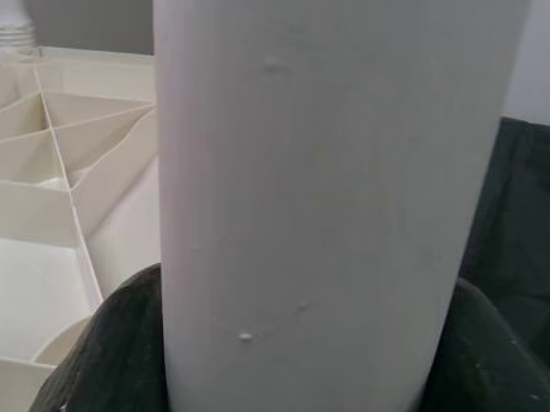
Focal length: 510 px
### Which one's further back, the spot at (400, 129) or the spot at (57, 248)? Answer in a sentence.
My answer is the spot at (57, 248).

### Which one's further back, the spot at (87, 159) or the spot at (426, 377)? Answer in a sentence.
My answer is the spot at (87, 159).

### Which one's further back, the spot at (151, 372) or the spot at (109, 201)? Answer in a sentence.
My answer is the spot at (109, 201).

### How far away from the viewer does the spot at (99, 212) sit? Tell me briefly.
About 0.277 meters from the camera.

### In three-dimensional space, how far apart are the spot at (400, 129) and the spot at (426, 377)? Tell me briefly.
Just about 0.033 meters.

